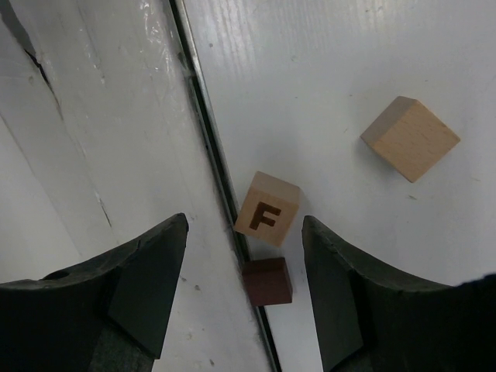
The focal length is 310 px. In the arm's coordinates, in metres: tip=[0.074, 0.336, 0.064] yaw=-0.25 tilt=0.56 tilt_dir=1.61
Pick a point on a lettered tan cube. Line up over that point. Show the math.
Lettered tan cube: at (267, 210)
Going straight down, the gripper lands at: (253, 202)
Gap right in the picture ≈ 0.009 m
Gap up in the picture ≈ -0.005 m
Picture right, in the arm's axes = (cos(yaw), sin(yaw)) = (cos(-0.25), sin(-0.25)) = (0.969, -0.247)
Picture up, in the arm's axes = (-sin(yaw), cos(yaw)) = (0.247, 0.969)
Move = gap right × picture right + gap up × picture up = 0.009 × (0.969, -0.247) + (-0.005) × (0.247, 0.969) = (0.007, -0.007) m
Goal = tip + move = (0.074, 0.336) + (0.007, -0.007) = (0.081, 0.329) m
Length of the move = √(0.007² + (-0.007)²) = 0.010 m
Lined up to begin with (within 0.02 m)? 0.010 < 0.02, so yes
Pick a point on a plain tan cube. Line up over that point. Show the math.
Plain tan cube: at (410, 139)
Going straight down, the gripper lands at: (253, 202)
Gap right in the picture ≈ 0.078 m
Gap up in the picture ≈ 0.039 m
Picture right, in the arm's axes = (cos(yaw), sin(yaw)) = (cos(-0.25), sin(-0.25)) = (0.969, -0.247)
Picture up, in the arm's axes = (-sin(yaw), cos(yaw)) = (0.247, 0.969)
Move = gap right × picture right + gap up × picture up = 0.078 × (0.969, -0.247) + 0.039 × (0.247, 0.969) = (0.085, 0.019) m
Goal = tip + move = (0.074, 0.336) + (0.085, 0.019) = (0.159, 0.355) m
Length of the move = √(0.085² + 0.019²) = 0.087 m
Lined up to begin with (within 0.02 m)? 0.087 ≥ 0.02, so no
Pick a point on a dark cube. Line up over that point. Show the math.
Dark cube: at (267, 281)
Going straight down, the gripper lands at: (253, 202)
Gap right in the picture ≈ 0.007 m
Gap up in the picture ≈ -0.065 m
Picture right, in the arm's axes = (cos(yaw), sin(yaw)) = (cos(-0.25), sin(-0.25)) = (0.969, -0.247)
Picture up, in the arm's axes = (-sin(yaw), cos(yaw)) = (0.247, 0.969)
Move = gap right × picture right + gap up × picture up = 0.007 × (0.969, -0.247) + (-0.065) × (0.247, 0.969) = (-0.009, -0.065) m
Goal = tip + move = (0.074, 0.336) + (-0.009, -0.065) = (0.065, 0.271) m
Length of the move = √((-0.009)² + (-0.065)²) = 0.066 m
Lined up to begin with (within 0.02 m)? 0.066 ≥ 0.02, so no
